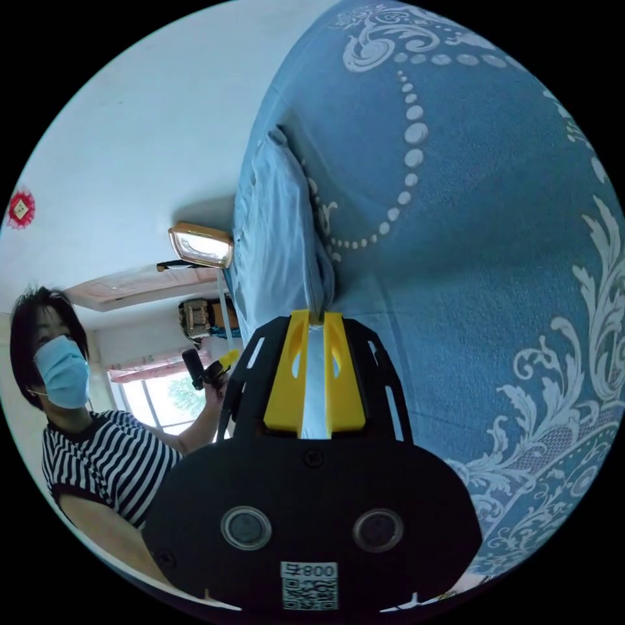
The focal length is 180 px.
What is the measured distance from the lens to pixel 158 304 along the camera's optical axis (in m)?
2.18

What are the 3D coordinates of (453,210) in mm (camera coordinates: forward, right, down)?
(88, 91, -71)

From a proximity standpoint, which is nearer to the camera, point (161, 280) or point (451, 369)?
point (451, 369)

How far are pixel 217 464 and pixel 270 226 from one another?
39.2 cm

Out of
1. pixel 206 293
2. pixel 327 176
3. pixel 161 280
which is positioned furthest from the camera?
pixel 206 293

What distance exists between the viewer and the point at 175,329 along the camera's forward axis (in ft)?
9.70

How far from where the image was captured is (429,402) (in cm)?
13.3

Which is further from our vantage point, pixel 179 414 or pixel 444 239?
pixel 179 414

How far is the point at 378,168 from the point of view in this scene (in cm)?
12.9

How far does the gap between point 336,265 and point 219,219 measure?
108.6cm

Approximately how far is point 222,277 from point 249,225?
39.98 inches

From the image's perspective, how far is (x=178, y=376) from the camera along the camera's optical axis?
3.04m

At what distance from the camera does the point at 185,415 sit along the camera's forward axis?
3029 millimetres

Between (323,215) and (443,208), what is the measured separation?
6.22 inches

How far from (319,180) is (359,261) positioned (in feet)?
0.44

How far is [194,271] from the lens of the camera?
1816 millimetres

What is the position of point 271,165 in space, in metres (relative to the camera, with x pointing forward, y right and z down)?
(0.271, -0.083, -0.286)

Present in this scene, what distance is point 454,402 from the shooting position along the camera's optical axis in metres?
0.11

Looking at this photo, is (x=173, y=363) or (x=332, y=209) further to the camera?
(x=173, y=363)

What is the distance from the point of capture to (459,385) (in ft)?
0.35

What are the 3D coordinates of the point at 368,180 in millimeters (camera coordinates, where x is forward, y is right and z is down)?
(142, 50, -131)

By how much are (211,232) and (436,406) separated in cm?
115.6

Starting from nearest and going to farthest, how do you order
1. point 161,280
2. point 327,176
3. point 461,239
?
point 461,239 < point 327,176 < point 161,280
